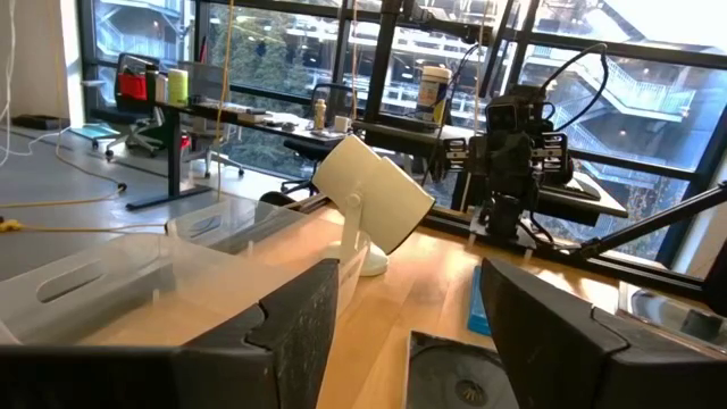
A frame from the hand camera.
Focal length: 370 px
Q1. Distance of point x=504, y=113 from the lens, in m? Just the number.
A1. 0.57

Q2. Distance of point x=632, y=35 from the lens, in m? Just the number.
A2. 2.76

Q3. Distance of point x=183, y=28 from the lens, in m? Just the number.
A3. 3.66

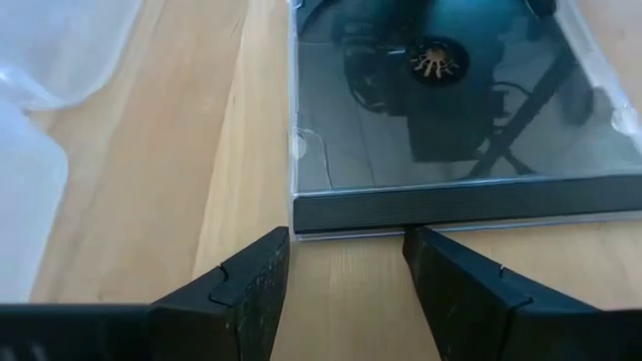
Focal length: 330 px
Q4. Distance of point x=207, y=315 from the lens, in m? Just the number.
A4. 0.04

Q5. Distance of point x=448, y=59 from the lens, in m? Just the number.
A5. 0.13

Q6. Distance of point x=462, y=65 from the lens, in m? Just the number.
A6. 0.13

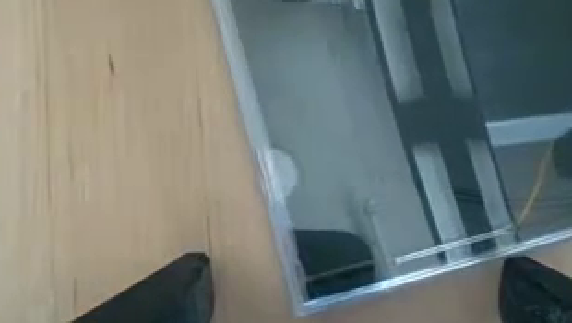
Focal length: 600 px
Q7. Distance of point x=307, y=161 from the lens, in m? Just the number.
A7. 0.11

Q8. Distance of point x=238, y=6 from the lens, in m? Just the number.
A8. 0.12

Q9. Distance of point x=146, y=244 from the lens, in m? Just the number.
A9. 0.11

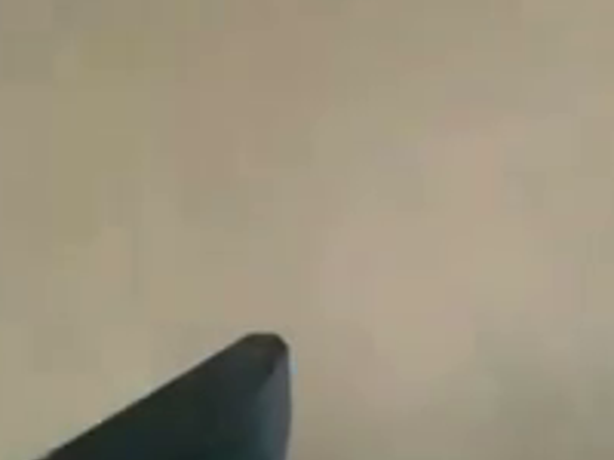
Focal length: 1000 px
Q10. Distance of point x=253, y=179 from the lens, in m? Just the number.
A10. 0.15

Q11. Distance of point x=225, y=317 from the lens, in m? Just the number.
A11. 0.14

Q12. Distance of point x=415, y=391 from the lens, in m? Just the number.
A12. 0.14

